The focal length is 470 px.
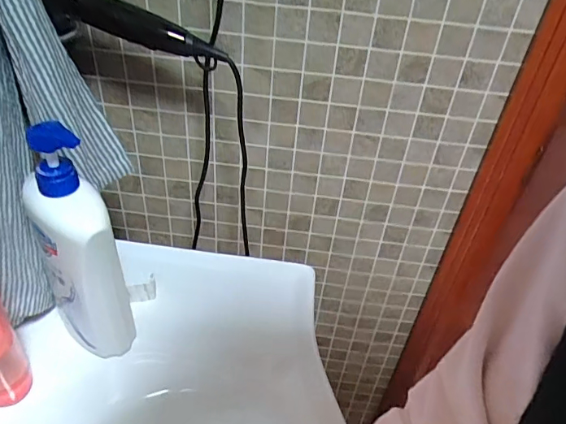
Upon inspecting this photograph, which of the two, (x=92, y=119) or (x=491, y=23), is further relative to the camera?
(x=491, y=23)

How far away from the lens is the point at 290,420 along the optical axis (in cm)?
54.0

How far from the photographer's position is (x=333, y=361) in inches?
42.28

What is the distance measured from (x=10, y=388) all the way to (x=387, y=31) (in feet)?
1.969

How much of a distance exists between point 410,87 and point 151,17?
339mm

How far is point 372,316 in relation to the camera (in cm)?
96.5

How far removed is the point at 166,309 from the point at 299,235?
282 mm

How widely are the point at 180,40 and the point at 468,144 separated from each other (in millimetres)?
429

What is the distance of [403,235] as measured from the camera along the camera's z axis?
815mm

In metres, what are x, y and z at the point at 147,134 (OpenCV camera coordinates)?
(-0.210, -0.121, 0.736)

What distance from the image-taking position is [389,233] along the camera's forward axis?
0.808m

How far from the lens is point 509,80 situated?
0.632 m

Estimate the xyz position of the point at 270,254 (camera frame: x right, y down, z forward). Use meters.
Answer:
(-0.023, 0.079, 0.873)

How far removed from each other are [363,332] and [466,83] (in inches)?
22.60

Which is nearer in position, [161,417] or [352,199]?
[161,417]

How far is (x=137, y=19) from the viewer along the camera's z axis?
549 millimetres

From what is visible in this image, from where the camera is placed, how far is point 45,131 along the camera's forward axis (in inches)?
15.98

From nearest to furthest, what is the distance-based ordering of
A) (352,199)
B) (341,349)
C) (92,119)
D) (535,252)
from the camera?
(535,252) < (92,119) < (352,199) < (341,349)

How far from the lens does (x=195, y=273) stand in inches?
26.96

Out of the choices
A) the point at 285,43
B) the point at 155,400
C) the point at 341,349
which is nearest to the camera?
the point at 155,400

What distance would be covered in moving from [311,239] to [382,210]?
0.137 m

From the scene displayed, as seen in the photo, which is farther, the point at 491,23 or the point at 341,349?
the point at 341,349

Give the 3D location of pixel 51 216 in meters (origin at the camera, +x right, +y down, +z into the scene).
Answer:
(-0.211, 0.004, 0.433)
